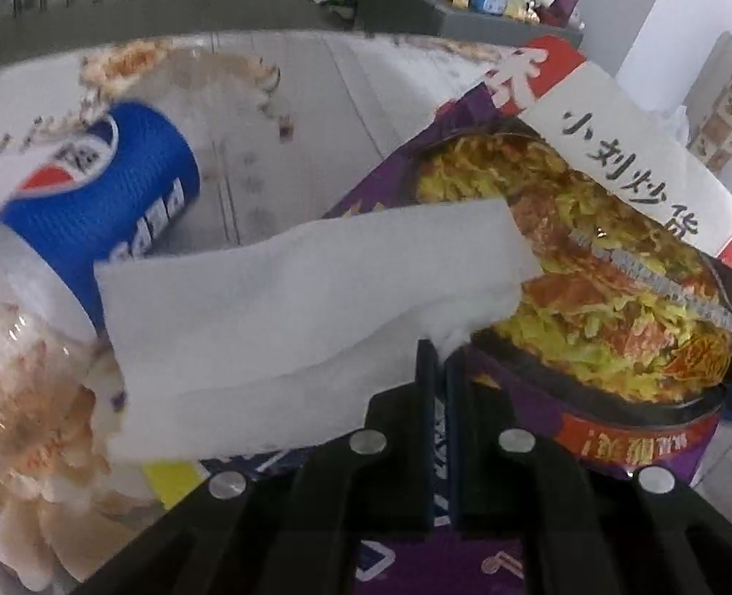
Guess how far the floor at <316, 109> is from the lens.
27.7 centimetres
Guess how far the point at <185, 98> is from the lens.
25.4 centimetres
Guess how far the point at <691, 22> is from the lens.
92.4 centimetres
